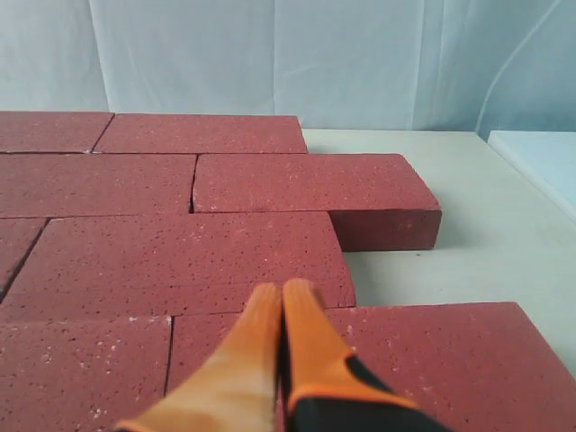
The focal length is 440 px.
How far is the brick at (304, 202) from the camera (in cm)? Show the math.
True size ≈ 23.1 cm
Edge pixels: (193, 202), (436, 202)
Size in pixels = 436 − 193 = 243 px
Depth = focal length × true size / size in pixels = 440 × 23.1 / 243 = 41.8 cm
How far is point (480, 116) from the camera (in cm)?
72.2
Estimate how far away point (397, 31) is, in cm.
65.0
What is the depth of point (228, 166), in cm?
47.1
